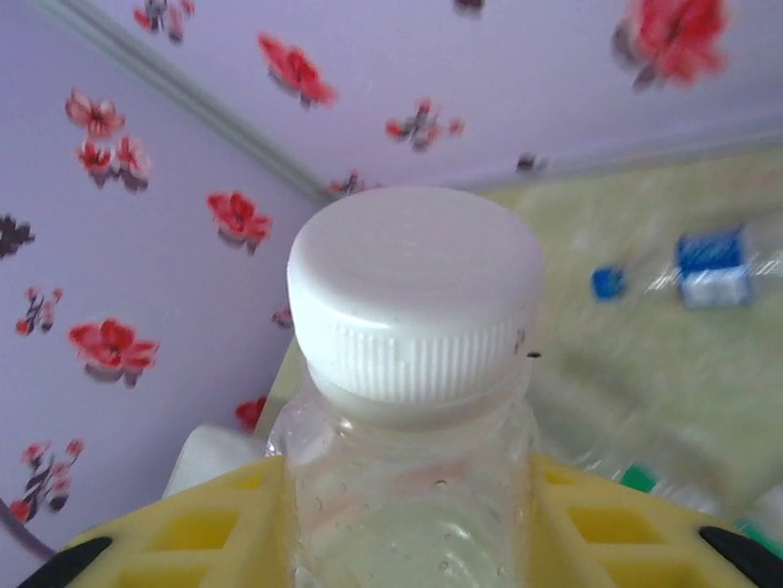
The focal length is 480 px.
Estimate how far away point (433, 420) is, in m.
0.077
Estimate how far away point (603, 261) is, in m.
0.463
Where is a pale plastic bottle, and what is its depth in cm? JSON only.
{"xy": [406, 435], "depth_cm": 8.0}
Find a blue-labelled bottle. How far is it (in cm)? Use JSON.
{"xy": [729, 266], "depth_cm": 33.1}
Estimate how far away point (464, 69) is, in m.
0.503
